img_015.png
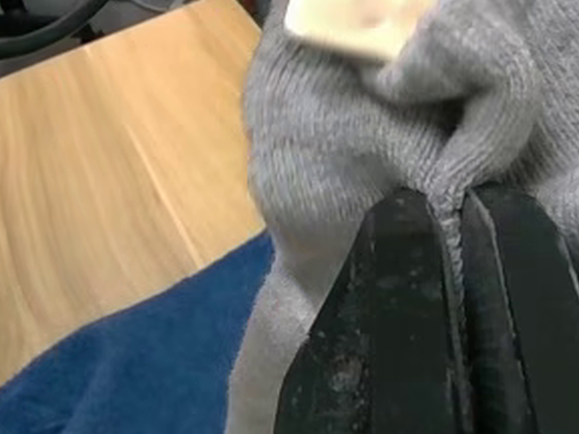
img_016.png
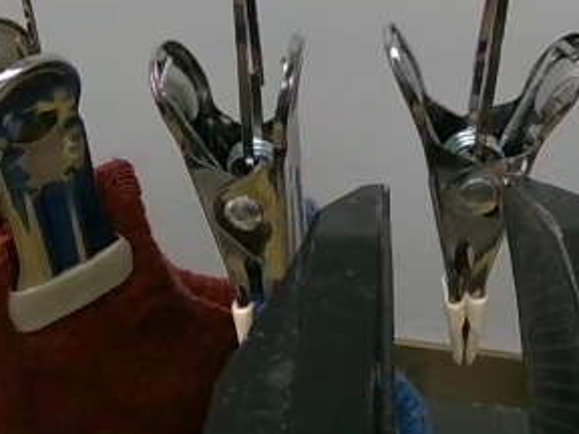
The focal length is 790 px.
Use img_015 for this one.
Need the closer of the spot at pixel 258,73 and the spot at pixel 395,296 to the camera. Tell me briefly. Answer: Going with the spot at pixel 395,296.
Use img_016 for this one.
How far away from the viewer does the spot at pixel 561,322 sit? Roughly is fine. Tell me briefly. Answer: Estimated at 0.07 m.
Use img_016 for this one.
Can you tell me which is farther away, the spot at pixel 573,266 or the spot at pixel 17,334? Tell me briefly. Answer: The spot at pixel 17,334 is more distant.
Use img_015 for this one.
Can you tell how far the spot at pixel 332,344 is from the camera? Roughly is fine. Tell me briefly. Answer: The depth is 0.07 m.
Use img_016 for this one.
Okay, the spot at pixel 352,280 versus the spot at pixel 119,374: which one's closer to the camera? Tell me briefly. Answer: The spot at pixel 352,280, it seems.
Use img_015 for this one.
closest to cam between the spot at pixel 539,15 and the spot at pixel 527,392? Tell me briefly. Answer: The spot at pixel 527,392, by the look of it.
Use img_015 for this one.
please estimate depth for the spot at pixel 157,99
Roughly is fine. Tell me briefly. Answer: Depth: 0.47 m.
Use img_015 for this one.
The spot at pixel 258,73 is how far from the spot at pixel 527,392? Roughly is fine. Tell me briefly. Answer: I get 0.06 m.
